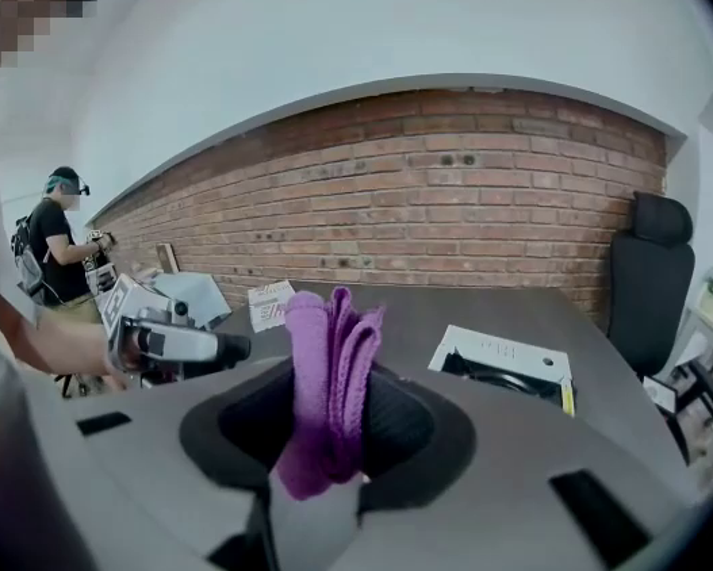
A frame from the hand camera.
Input: Looking at this photo, what's the depth of the purple cloth at <330, 390>? Use centimeters.
Output: 9.0
Input: Tell me how far into the scene the spot at pixel <210, 232> sits, measured from the camera. Use centimeters.
Output: 92.6
Input: So is the spot at pixel <384, 275> further from the camera than 200 cm, would you say? Yes or no?
Output: no
Input: Depth reading at the spot at pixel <233, 89>? Use centimeters.
Output: 45.2
Input: Determine whether the spot at pixel <267, 337> is positioned at a distance of less than 40 cm from the camera. Yes or no?
Output: no
Input: Estimate the camera's range to the spot at pixel <214, 163>. Use centimeters.
Output: 73.8
Input: If I drew a straight line from the spot at pixel <214, 163> to the purple cloth at <330, 390>, how long would it be? Use centimeters.
Output: 113.2
